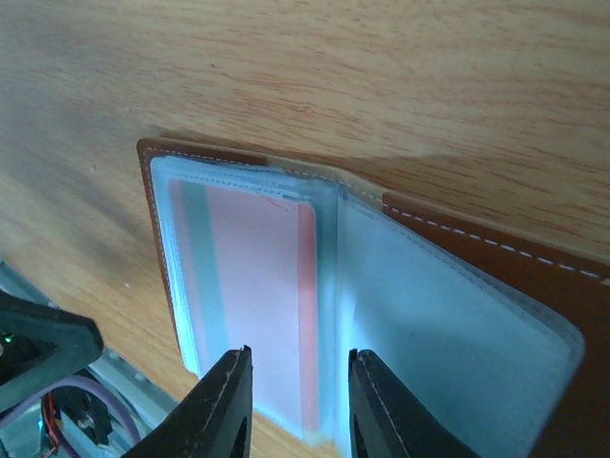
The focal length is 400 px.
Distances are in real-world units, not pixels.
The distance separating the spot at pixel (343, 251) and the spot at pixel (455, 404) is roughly 4.5cm.
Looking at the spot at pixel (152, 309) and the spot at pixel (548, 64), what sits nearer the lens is the spot at pixel (548, 64).
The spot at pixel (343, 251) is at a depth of 10.6cm.
